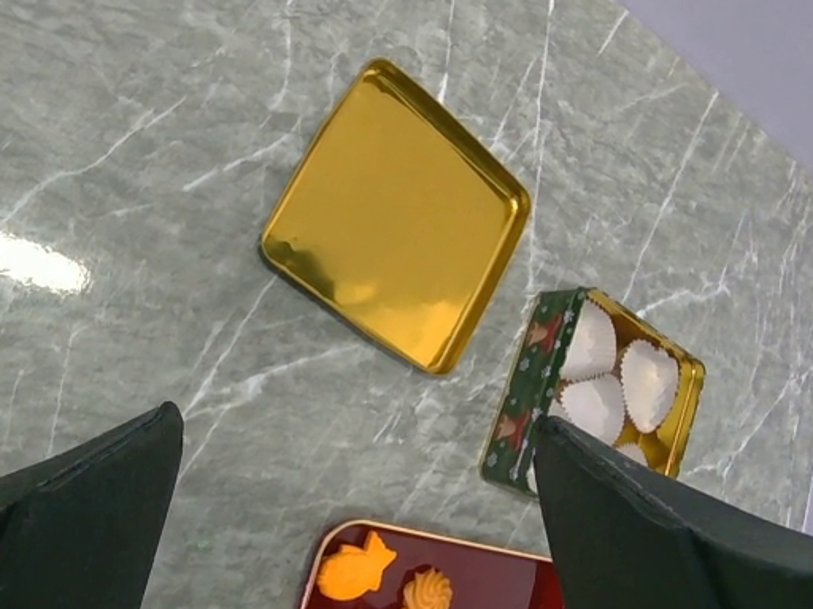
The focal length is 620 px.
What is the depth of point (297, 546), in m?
0.425
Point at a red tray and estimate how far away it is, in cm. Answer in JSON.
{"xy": [500, 584], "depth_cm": 50.7}
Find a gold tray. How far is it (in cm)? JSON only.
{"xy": [399, 219], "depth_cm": 45.9}
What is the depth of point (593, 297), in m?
0.503
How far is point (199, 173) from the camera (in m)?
0.390
